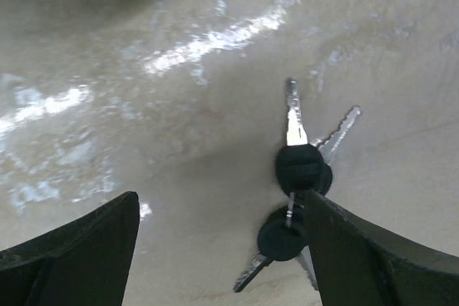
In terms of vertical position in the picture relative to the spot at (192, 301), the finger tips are further up.
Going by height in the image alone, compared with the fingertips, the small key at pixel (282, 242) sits lower.
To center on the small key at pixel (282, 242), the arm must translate right.
